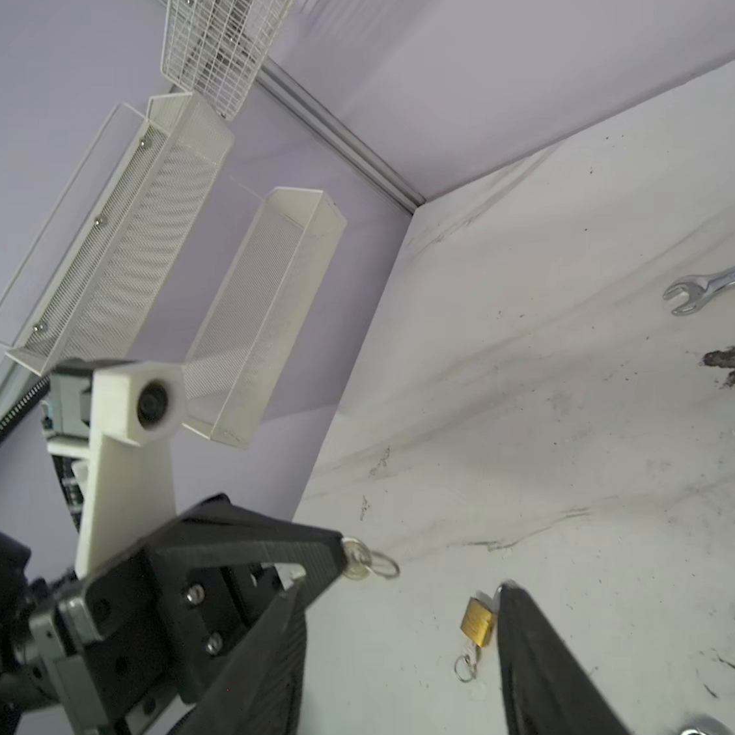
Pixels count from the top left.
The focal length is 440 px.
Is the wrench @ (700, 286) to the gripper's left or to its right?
Right
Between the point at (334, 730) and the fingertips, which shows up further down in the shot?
The point at (334, 730)
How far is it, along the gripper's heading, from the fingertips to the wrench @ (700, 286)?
24.5 cm
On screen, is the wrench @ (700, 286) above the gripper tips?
Yes
